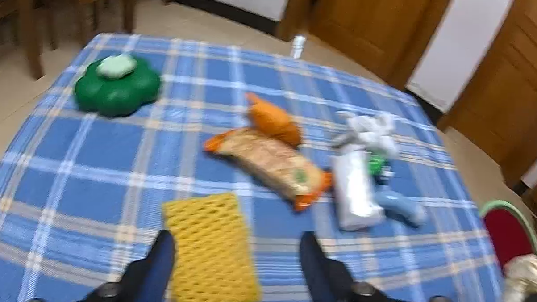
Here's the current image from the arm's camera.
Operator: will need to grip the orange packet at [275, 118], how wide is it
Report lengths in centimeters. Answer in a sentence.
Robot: To fit around the orange packet at [275, 118], the fingers should spread 2.9 cm.
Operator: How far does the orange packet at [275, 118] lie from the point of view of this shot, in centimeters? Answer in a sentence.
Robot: Looking through the camera, the orange packet at [275, 118] is about 23.2 cm away.
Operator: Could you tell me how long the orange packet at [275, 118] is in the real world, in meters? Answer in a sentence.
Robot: The physical length of the orange packet at [275, 118] comes to roughly 0.056 m.
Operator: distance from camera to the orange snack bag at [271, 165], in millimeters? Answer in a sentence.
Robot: The depth of the orange snack bag at [271, 165] is 218 mm.
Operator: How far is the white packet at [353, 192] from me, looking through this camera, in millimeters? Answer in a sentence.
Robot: The white packet at [353, 192] lies at roughly 212 mm from the camera.
